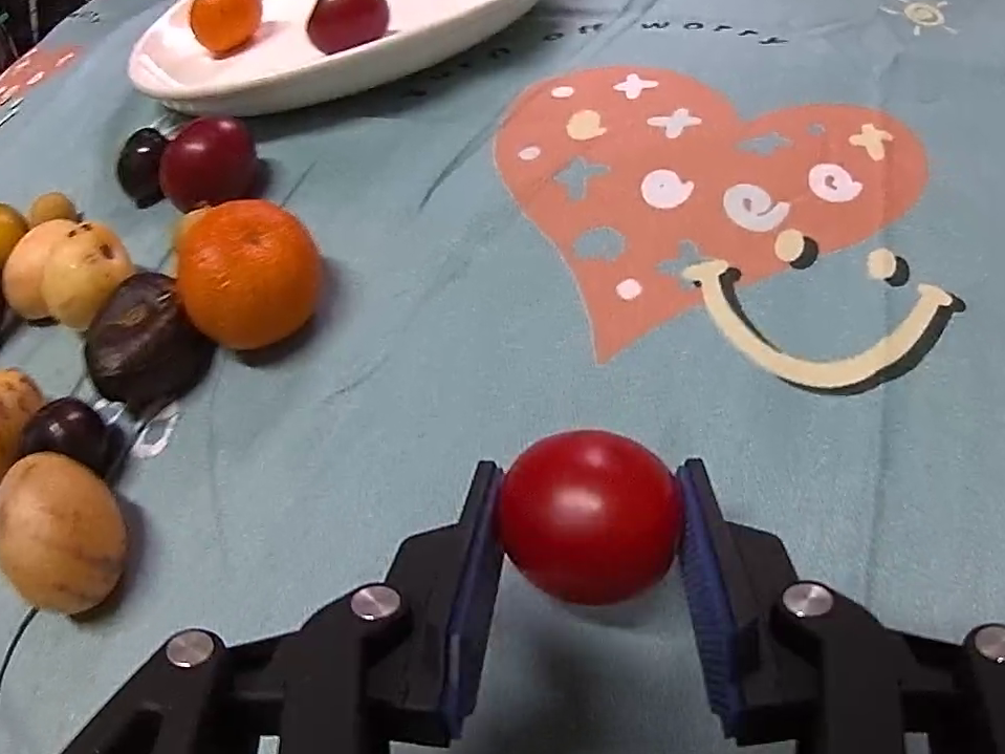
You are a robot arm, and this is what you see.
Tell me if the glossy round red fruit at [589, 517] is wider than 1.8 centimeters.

yes

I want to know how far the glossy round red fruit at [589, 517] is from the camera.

I'd estimate 9.9 centimeters.

